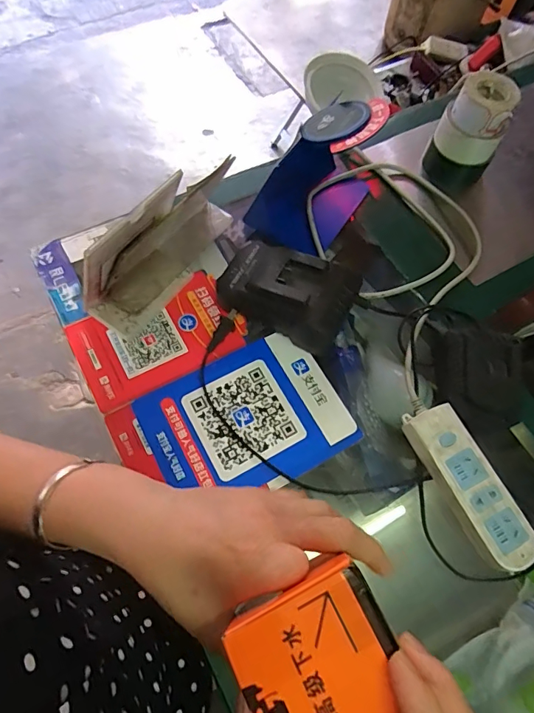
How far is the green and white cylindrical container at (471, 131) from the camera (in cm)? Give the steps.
Edge pixels: (502, 73), (444, 190)
True span ≈ 17.7 cm
Apparent span = √((502 − 444)² + (190 − 73)²) = 131 px
Focal length ≈ 450 px
Depth = focal length × true span / apparent span = 450 × 17.7 / 131 = 60.8 cm
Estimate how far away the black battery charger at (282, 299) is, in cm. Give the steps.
Edge pixels: (216, 283), (362, 283)
True span ≈ 16.9 cm
Apparent span = 362 − 216 = 146 px
Depth = focal length × true span / apparent span = 450 × 16.9 / 146 = 52.1 cm
